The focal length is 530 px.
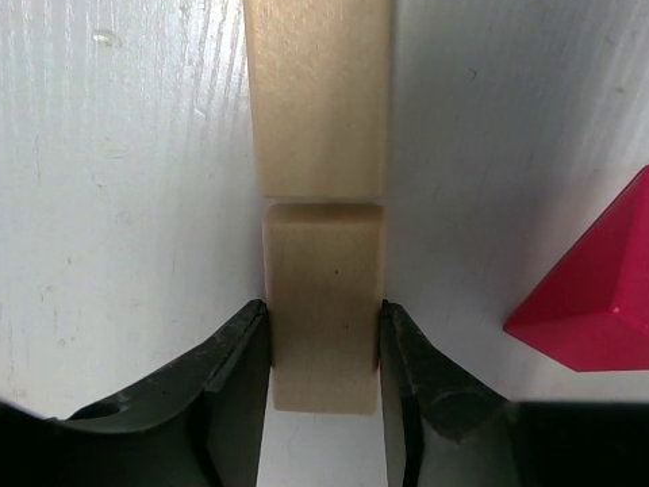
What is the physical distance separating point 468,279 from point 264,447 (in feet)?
0.29

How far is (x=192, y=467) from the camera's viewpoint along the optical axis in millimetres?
76

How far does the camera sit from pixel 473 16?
0.12 m

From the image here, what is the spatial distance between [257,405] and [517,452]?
0.318 ft

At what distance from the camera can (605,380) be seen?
0.16 m

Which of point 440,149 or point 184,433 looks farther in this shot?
point 440,149

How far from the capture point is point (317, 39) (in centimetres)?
10.8

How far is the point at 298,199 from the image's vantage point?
130 millimetres

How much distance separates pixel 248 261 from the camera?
14.7cm

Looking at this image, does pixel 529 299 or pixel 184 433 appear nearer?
pixel 184 433

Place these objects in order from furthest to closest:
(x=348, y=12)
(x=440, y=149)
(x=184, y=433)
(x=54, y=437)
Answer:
(x=440, y=149) > (x=348, y=12) > (x=184, y=433) > (x=54, y=437)

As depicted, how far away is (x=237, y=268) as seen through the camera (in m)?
0.15

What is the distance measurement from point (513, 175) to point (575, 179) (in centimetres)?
1.6

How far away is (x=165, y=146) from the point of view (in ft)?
0.44

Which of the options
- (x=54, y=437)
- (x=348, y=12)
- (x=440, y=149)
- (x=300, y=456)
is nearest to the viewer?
(x=54, y=437)

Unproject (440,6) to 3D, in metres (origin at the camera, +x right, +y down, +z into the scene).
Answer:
(0.026, -0.052, 0.117)

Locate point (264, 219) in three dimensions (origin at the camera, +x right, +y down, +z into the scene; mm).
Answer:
(-14, -6, 130)

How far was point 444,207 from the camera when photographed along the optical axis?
5.37 inches

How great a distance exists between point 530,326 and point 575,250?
0.075 ft

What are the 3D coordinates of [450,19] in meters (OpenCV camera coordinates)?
(0.028, -0.050, 0.118)

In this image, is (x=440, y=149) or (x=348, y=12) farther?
(x=440, y=149)

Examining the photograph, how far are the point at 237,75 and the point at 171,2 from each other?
0.068 feet

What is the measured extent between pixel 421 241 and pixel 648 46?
0.226 ft
